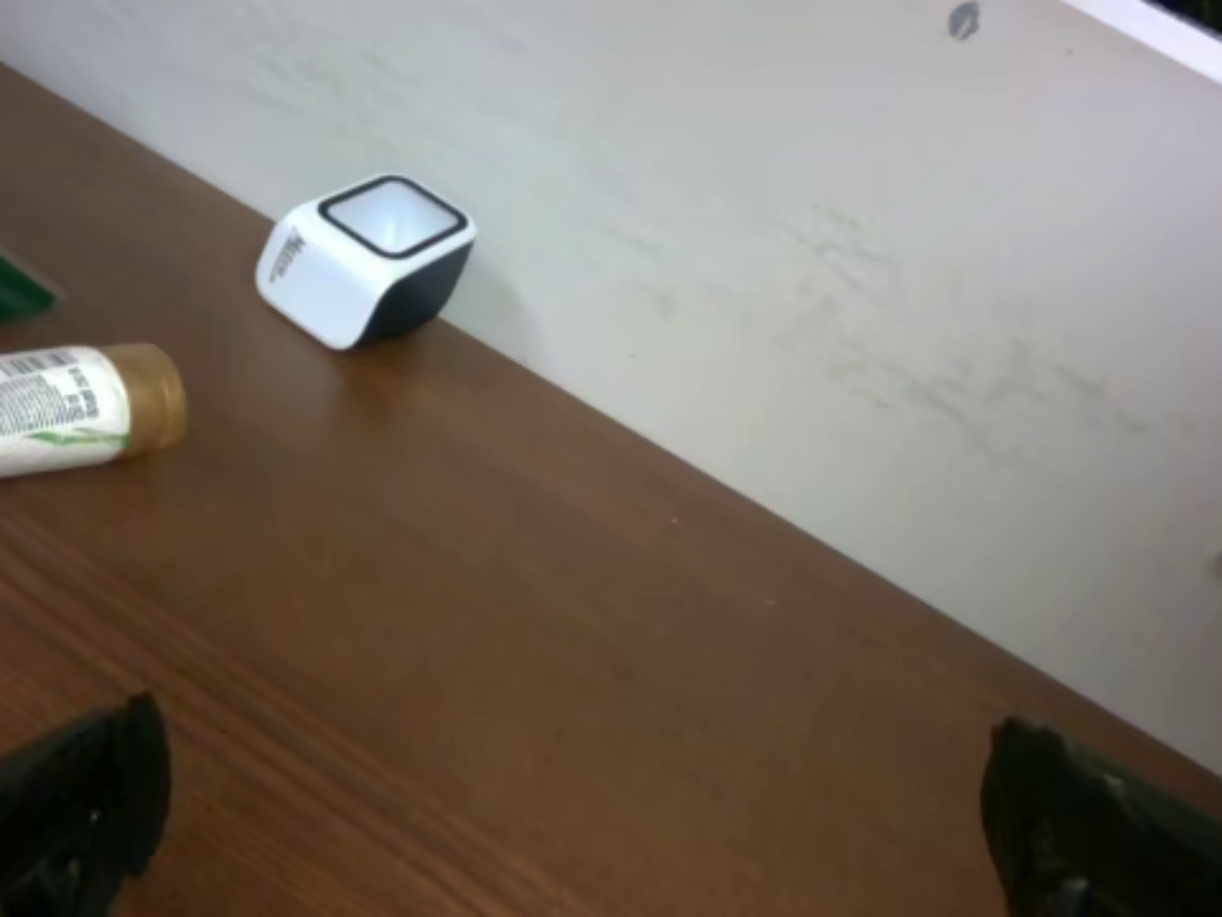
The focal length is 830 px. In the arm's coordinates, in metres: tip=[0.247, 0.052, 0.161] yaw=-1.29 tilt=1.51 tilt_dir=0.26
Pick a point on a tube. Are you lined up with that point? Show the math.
Tube: at (29, 411)
Where the gripper would land if it went straight down: below the picture
Offset right in the picture ~ -0.153 m
Offset up in the picture ~ 0.201 m
Picture right, in the arm's axes = (cos(yaw), sin(yaw)) = (cos(-1.29), sin(-1.29)) = (0.277, -0.961)
Picture up, in the arm's axes = (-sin(yaw), cos(yaw)) = (0.961, 0.277)
Move = offset right * picture right + offset up * picture up = -0.153 * (0.277, -0.961) + 0.201 * (0.961, 0.277) = (0.151, 0.203) m
Goal = tip + move = (0.247, 0.052) + (0.151, 0.203) = (0.398, 0.255) m
Distance to move = sqrt(0.151**2 + 0.203**2) = 0.253 m
Lined up (within 0.02 m)? 0.253 >= 0.02, so no
